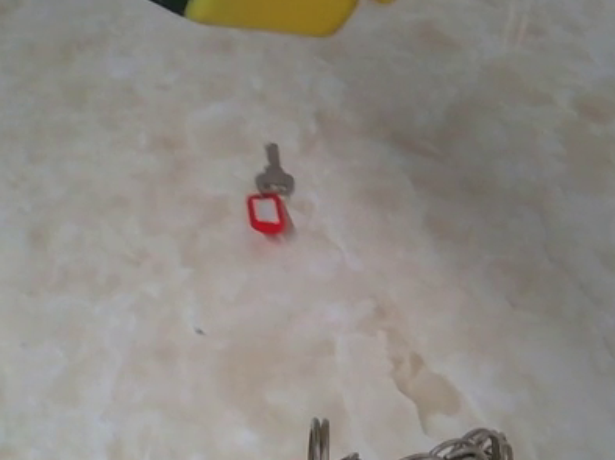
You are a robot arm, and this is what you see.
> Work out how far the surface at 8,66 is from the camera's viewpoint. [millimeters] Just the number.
521
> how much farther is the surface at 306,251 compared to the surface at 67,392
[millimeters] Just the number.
61
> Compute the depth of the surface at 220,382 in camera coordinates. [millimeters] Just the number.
317
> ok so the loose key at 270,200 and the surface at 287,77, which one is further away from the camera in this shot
surface at 287,77
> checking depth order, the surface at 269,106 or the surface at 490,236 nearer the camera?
surface at 490,236
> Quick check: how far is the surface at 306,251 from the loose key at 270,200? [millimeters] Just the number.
47
